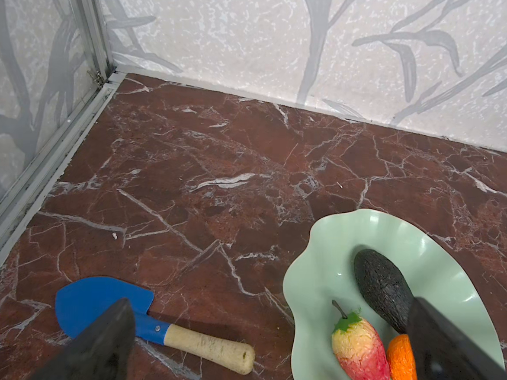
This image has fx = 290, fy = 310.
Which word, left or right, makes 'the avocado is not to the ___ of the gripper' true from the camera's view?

left

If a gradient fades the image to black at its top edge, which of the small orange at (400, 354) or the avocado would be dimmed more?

the avocado

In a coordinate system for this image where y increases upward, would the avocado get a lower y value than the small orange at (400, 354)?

no

